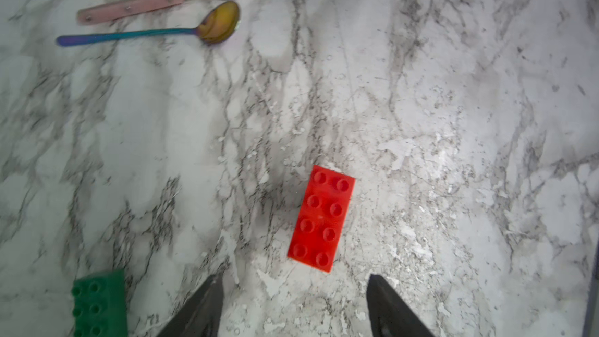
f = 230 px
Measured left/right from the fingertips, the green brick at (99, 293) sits 0.158 m to the left.
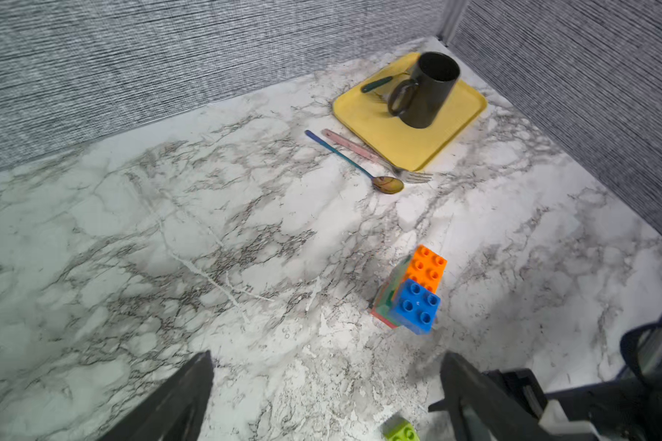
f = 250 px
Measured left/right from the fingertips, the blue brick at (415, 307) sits 0.079 m to the right.
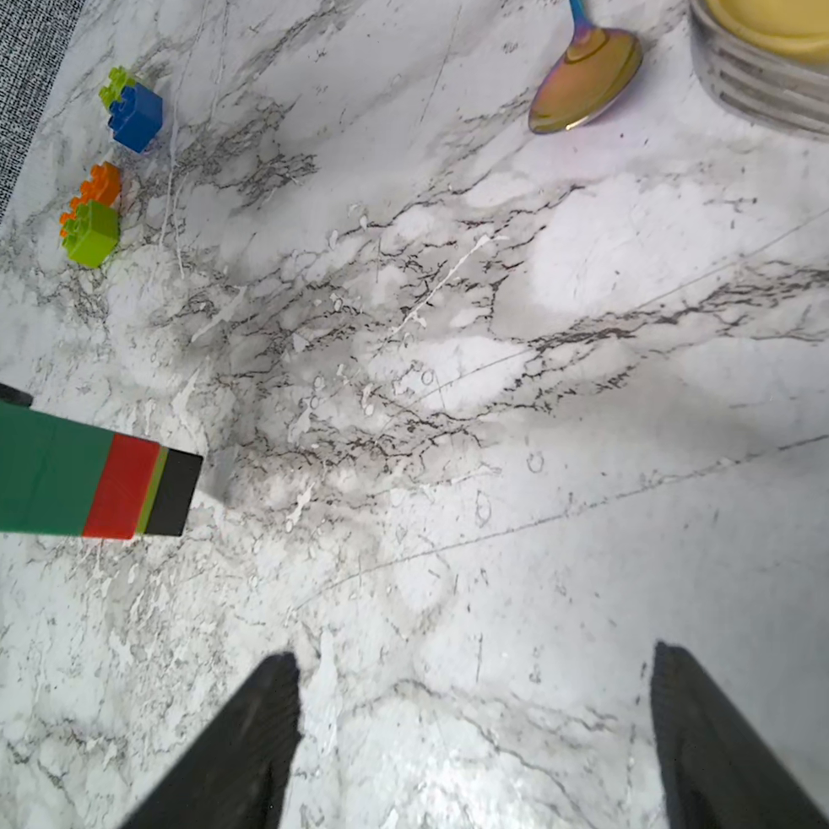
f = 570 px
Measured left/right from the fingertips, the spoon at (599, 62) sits 0.040 m to the right.
